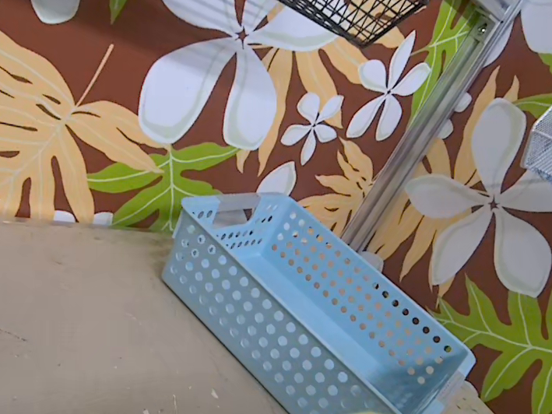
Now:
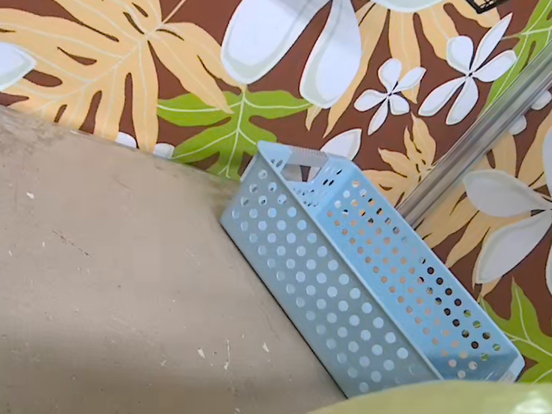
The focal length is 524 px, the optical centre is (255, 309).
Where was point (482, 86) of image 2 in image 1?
[403, 100]
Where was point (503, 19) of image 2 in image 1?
[407, 37]
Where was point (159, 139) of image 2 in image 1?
[96, 209]
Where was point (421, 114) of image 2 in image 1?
[350, 137]
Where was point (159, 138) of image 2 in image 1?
[96, 208]
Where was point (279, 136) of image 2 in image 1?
[213, 184]
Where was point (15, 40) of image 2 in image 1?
out of view
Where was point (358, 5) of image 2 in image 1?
[262, 53]
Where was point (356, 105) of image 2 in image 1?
[283, 141]
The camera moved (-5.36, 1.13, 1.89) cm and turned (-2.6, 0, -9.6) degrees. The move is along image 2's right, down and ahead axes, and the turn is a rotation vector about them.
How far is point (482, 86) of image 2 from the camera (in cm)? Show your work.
Match in image 1: (403, 100)
Lens distortion: small, but non-square pixels can throw off triangulation
Depth ≈ 73.5 cm
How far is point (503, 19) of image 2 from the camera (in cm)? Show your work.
Match in image 1: (407, 37)
Lens distortion: small, but non-square pixels can throw off triangulation
Depth ≈ 65.1 cm
